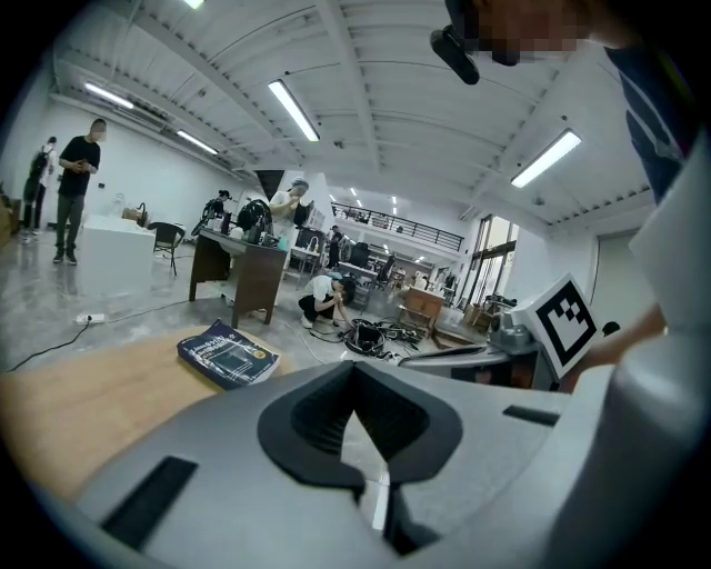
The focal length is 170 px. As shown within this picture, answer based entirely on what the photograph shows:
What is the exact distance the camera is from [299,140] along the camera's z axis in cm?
272.7

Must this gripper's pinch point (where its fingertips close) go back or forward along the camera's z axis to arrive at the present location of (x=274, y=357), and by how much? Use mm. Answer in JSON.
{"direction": "forward", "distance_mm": 347}

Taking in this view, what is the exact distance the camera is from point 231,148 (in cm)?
289.2

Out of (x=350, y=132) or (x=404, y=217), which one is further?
(x=404, y=217)

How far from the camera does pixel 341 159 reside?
10.276ft

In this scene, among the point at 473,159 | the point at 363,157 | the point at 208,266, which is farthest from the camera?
the point at 363,157

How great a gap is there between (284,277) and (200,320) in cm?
262.9

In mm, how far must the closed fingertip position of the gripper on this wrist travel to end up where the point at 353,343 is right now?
1684

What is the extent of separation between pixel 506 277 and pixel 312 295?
5390mm

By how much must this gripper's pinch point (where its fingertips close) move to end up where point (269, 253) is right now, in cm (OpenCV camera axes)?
(-67.4, -25.9, 116.1)

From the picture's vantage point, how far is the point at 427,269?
5.49m

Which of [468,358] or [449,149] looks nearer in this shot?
[468,358]

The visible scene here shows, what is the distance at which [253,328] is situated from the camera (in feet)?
4.49

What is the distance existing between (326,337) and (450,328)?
2432 millimetres

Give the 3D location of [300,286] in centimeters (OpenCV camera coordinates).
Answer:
(-109.1, 14.8, 348.7)

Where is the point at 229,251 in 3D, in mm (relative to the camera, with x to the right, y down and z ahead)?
(-1069, -241, 1269)

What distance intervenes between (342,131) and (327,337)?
3.13 meters

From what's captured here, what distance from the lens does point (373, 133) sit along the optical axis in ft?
6.68

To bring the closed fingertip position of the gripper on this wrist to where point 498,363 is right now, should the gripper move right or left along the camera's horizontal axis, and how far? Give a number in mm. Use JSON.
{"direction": "right", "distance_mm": 117}

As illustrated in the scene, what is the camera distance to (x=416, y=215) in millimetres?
4833

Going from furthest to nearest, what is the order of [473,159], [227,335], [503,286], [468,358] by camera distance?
[503,286] > [473,159] > [227,335] > [468,358]

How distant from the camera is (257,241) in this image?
113.8cm

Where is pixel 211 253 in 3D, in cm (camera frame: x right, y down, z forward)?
(-140.8, -25.5, 139.0)

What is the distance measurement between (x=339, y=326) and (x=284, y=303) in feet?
2.75

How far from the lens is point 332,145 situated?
2.70 meters

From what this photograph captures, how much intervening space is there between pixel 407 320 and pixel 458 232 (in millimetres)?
3832

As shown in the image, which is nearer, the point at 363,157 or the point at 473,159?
the point at 473,159
